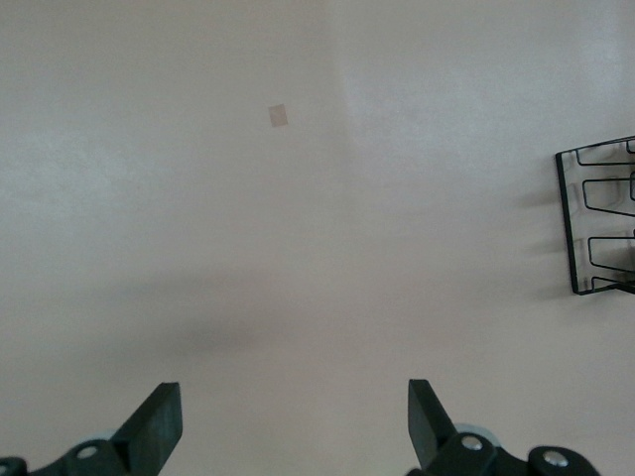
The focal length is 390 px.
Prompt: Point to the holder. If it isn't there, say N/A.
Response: (572, 219)

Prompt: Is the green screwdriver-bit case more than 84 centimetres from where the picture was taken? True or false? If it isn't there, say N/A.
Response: N/A

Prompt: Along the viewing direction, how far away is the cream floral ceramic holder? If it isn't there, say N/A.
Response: N/A

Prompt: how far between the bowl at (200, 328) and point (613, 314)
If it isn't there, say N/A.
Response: N/A

